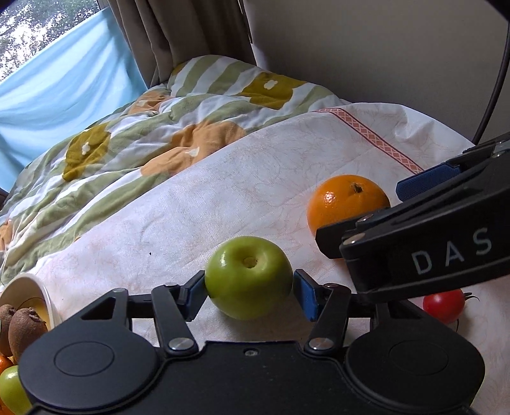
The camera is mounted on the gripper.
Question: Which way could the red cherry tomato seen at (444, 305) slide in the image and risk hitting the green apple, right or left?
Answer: left

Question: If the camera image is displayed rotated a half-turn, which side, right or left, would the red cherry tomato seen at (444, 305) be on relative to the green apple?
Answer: left

